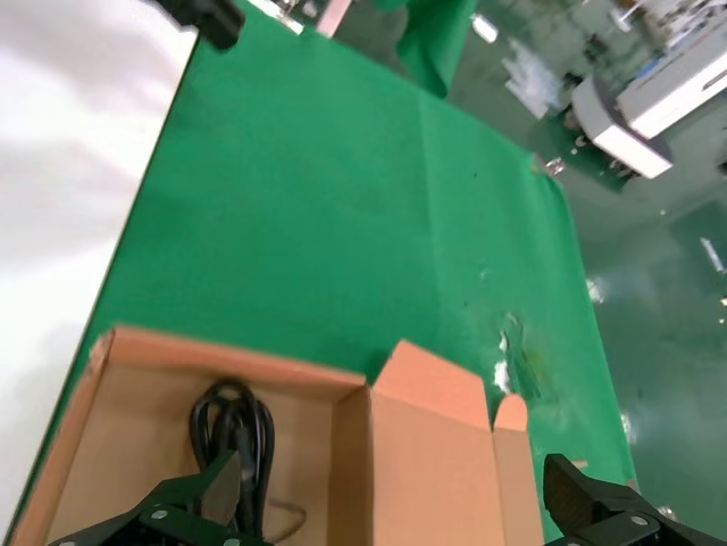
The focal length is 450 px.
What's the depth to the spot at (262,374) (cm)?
31.6 cm
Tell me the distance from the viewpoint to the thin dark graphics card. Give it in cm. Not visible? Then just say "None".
None
